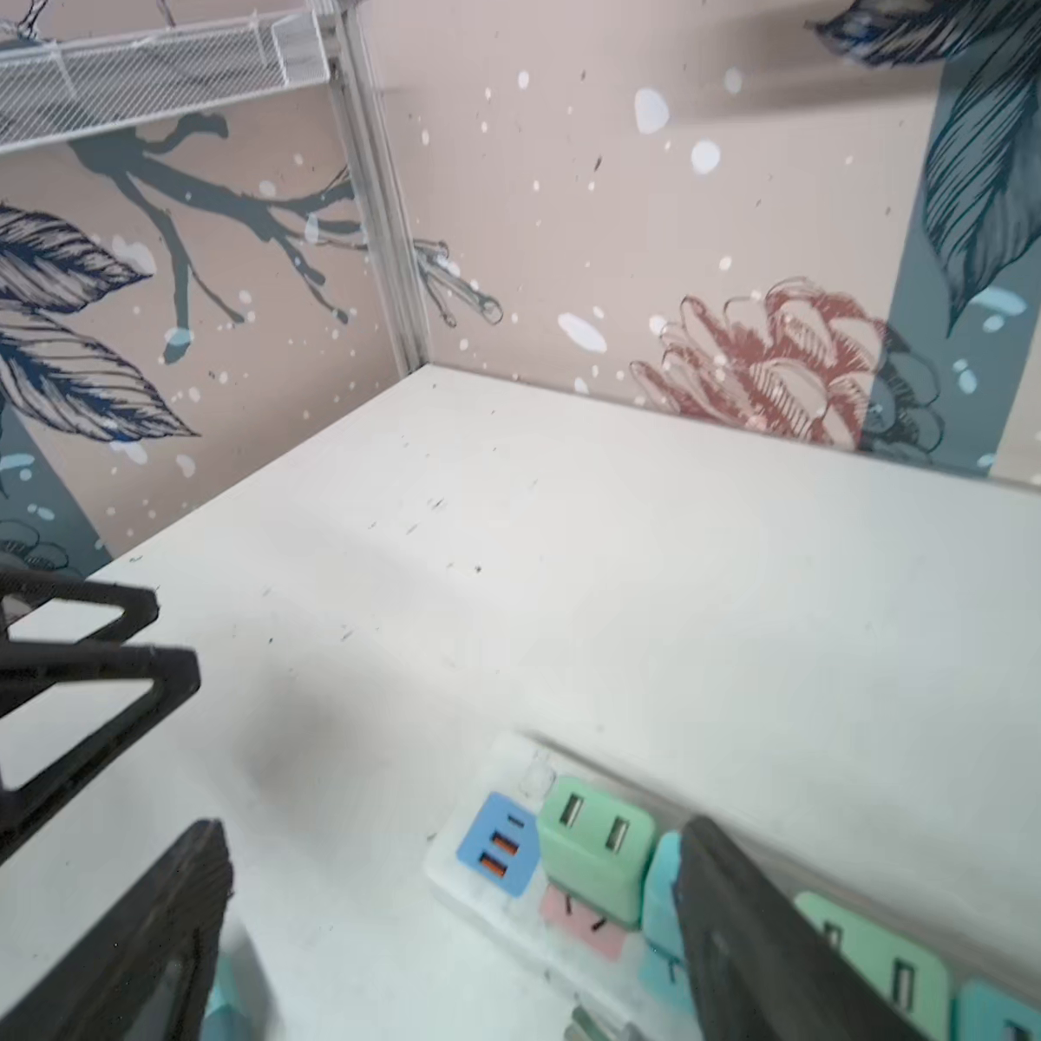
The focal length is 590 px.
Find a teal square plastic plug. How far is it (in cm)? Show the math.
Location: (596, 833)
Endpoints: (575, 895), (620, 801)
Apparent size = sqrt((620 - 575)**2 + (895 - 801)**2) = 104 px
True size ~ 4.0 cm
Distance = focal length * true size / apparent size = 590 * 4.0 / 104 = 22.7 cm
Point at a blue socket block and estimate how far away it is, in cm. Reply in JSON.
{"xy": [497, 851], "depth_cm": 26.1}
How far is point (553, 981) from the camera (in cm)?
23.1
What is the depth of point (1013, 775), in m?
0.271
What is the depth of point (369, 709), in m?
0.373
